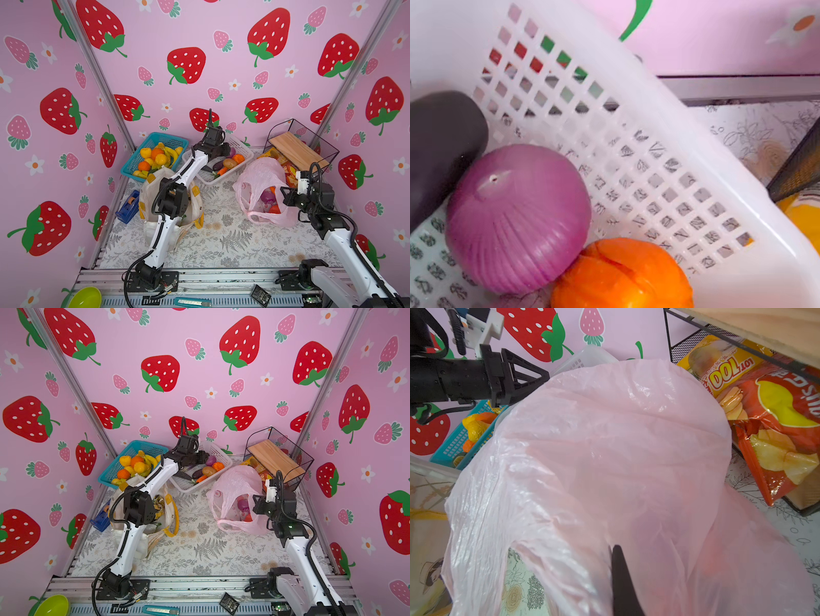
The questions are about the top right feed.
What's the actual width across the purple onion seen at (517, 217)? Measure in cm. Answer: 7.0 centimeters
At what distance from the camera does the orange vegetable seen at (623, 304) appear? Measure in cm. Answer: 19.0 centimeters
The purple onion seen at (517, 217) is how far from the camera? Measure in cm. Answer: 19.5 centimeters
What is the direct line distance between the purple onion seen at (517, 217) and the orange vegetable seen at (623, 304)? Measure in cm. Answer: 6.0 centimeters
